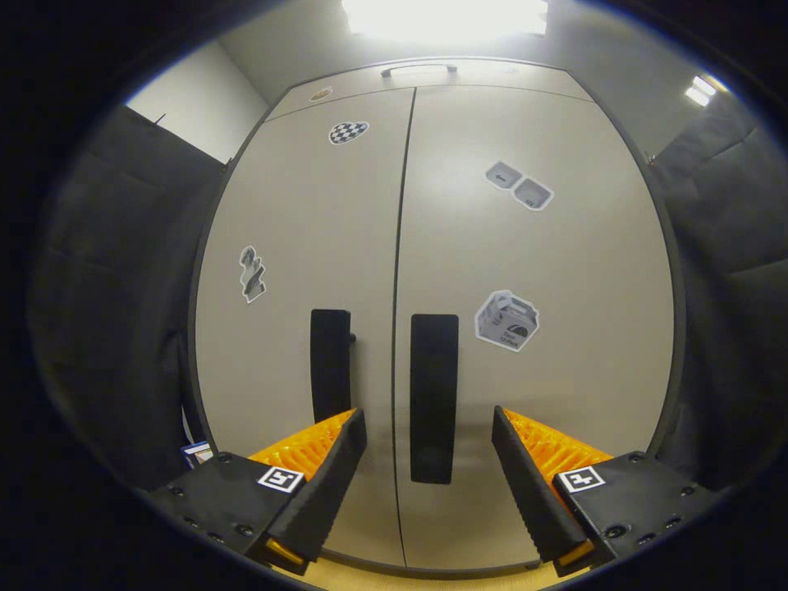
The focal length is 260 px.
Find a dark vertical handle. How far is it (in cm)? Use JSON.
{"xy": [434, 327], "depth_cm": 16.0}
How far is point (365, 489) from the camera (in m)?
0.192
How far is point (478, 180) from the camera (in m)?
0.211
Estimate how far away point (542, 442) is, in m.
0.102
